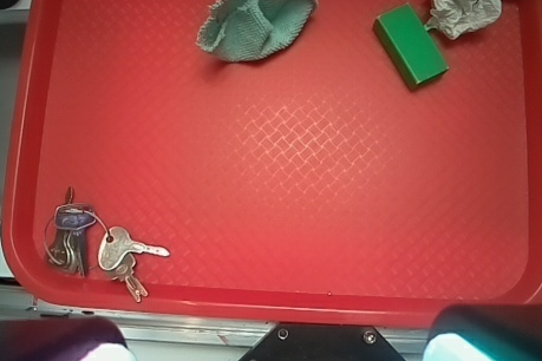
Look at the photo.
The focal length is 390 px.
For the blue cloth located at (252, 17) to get to the green block located at (409, 45), it must be dragged across the image to the right.
The horizontal direction the green block located at (409, 45) must move in the image to reach the tray located at (285, 309) is left.
Vertical direction of the tray located at (285, 309) from the blue cloth located at (252, 17) in the frame: down
Vertical direction in the photo, the green block located at (409, 45) to the tray located at (285, 309): down.
